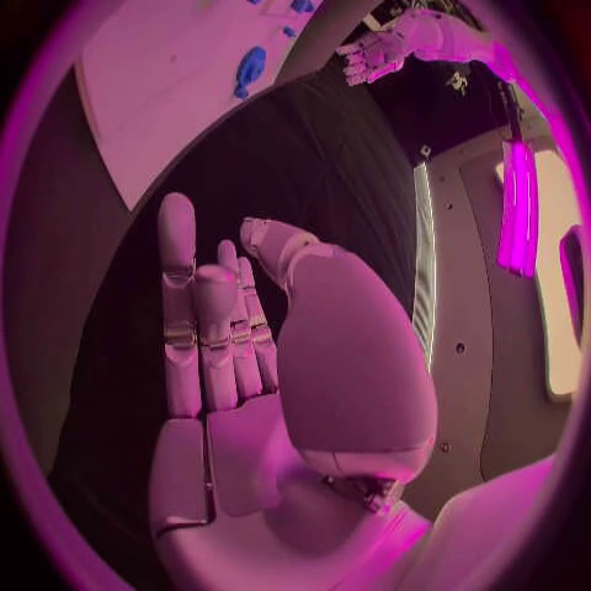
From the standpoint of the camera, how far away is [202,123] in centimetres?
19.3

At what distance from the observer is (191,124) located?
17.8 centimetres
